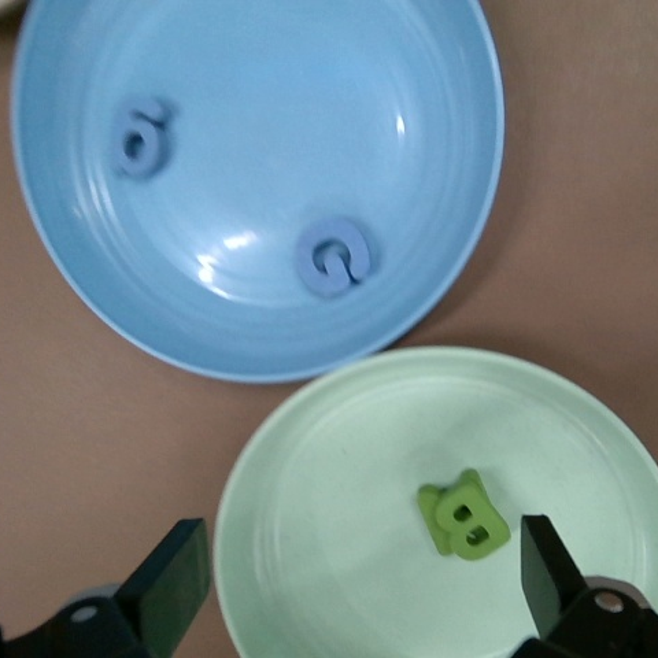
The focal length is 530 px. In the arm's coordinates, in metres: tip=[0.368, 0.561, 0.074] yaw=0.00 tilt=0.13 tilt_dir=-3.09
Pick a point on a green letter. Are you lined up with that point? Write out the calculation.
Green letter: at (464, 516)
Where the gripper would land: (398, 443)
Error right in the picture ≈ 0.030 m
Error up in the picture ≈ -0.028 m
Picture right, in the arm's axes = (cos(yaw), sin(yaw)) = (cos(0.00), sin(0.00)) = (1.000, 0.000)
Picture up, in the arm's axes = (-sin(yaw), cos(yaw)) = (0.000, 1.000)
Move = error right · picture right + error up · picture up = 0.030 · (1.000, 0.000) + (-0.028) · (0.000, 1.000) = (0.030, -0.028) m
Target = tip + move = (0.368, 0.561) + (0.030, -0.028) = (0.398, 0.533) m
Distance to move = √(0.030² + (-0.028)²) = 0.041 m
Lined up (within 0.02 m)? 0.041 ≥ 0.02, so no
